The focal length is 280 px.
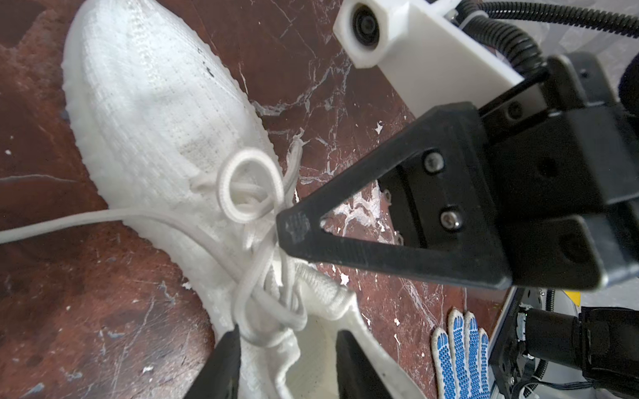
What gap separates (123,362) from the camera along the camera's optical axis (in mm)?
132

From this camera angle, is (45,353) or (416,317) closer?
(45,353)

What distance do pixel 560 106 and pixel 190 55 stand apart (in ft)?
0.500

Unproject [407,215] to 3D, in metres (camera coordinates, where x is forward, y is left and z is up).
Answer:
(0.132, -0.039, -0.006)

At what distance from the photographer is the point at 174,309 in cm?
14.9

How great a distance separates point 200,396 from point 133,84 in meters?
0.119

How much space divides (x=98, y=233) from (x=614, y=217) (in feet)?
0.640

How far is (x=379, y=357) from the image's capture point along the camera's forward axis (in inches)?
5.40

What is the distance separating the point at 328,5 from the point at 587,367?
496 millimetres

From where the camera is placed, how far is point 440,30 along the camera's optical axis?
12.7 cm

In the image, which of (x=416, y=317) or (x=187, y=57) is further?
(x=416, y=317)

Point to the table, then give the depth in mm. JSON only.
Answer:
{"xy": [15, 305], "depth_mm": 107}

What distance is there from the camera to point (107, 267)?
12.9cm

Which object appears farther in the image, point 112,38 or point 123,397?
point 123,397

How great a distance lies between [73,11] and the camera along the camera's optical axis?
124 millimetres

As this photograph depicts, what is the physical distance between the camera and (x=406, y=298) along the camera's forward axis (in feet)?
0.971

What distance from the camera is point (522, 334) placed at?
0.439 metres

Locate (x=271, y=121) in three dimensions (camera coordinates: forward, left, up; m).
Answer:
(0.201, 0.036, 0.053)
